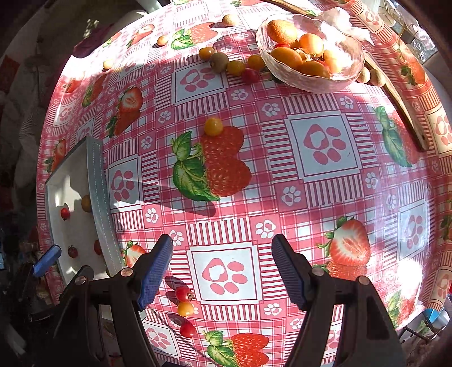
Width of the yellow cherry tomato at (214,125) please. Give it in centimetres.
Something like 1.9 centimetres.
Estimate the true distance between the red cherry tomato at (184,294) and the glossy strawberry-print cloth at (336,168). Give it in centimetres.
Somewhere around 21.3 centimetres.
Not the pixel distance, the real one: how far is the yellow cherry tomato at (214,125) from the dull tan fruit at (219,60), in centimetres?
It's about 9.4 centimetres.
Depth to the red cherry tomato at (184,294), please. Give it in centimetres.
It's roughly 16.9 centimetres from the lens.
